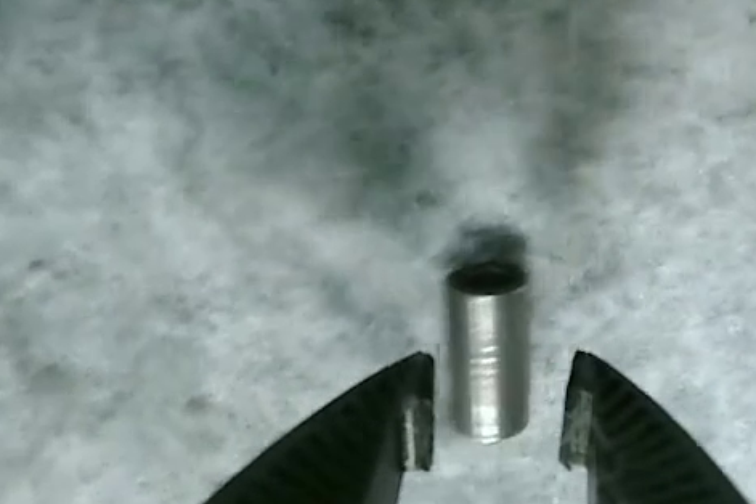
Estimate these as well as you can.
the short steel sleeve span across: 1.8 cm.
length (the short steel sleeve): 3.8 cm.
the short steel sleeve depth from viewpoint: 14.5 cm.
